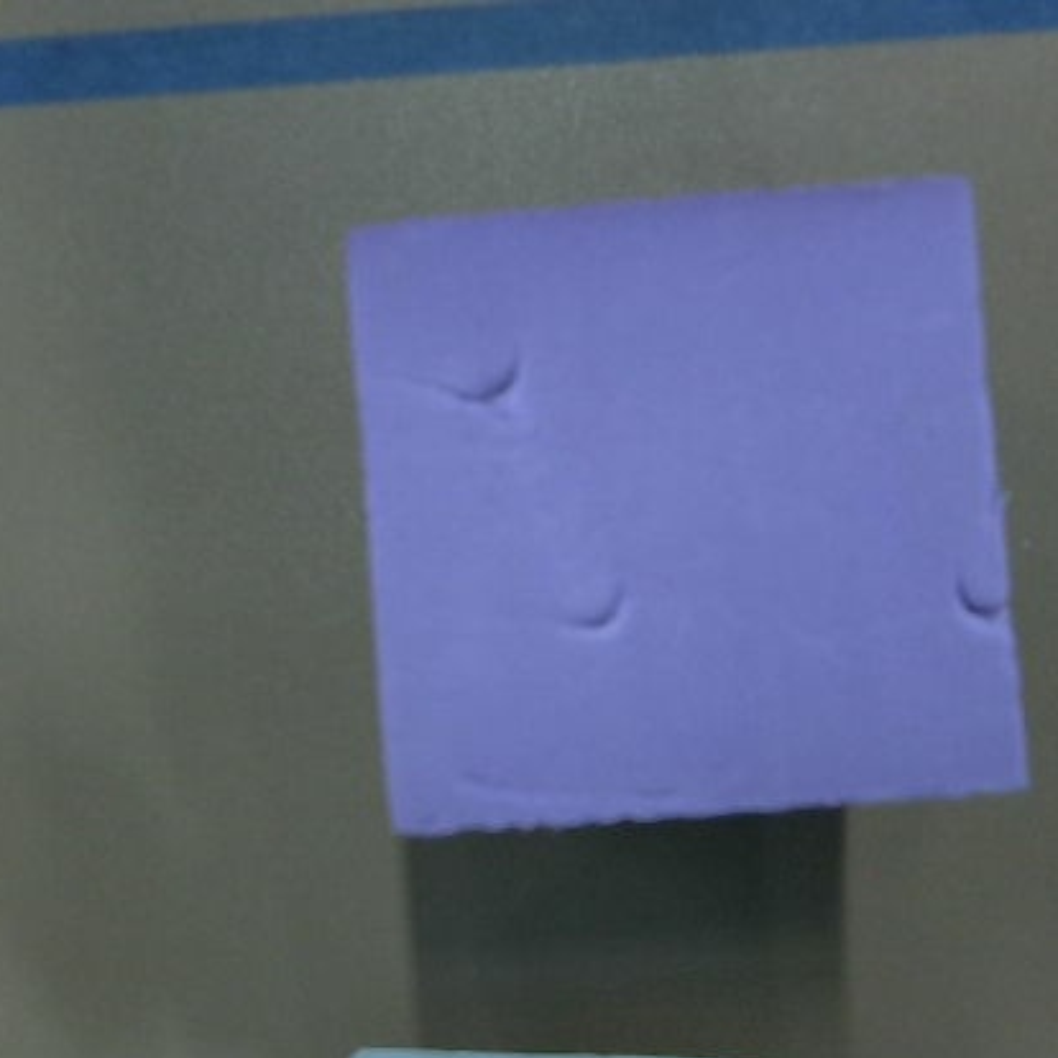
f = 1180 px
the purple block real width: 60 mm
